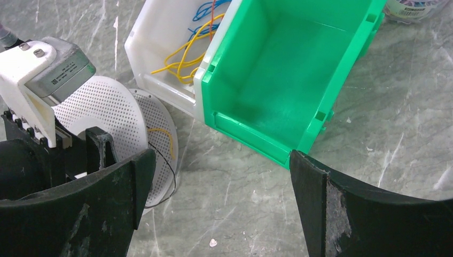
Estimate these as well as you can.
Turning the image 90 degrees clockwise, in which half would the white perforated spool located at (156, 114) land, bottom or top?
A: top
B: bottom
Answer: A: top
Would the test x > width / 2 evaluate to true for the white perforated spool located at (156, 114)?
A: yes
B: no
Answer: B: no
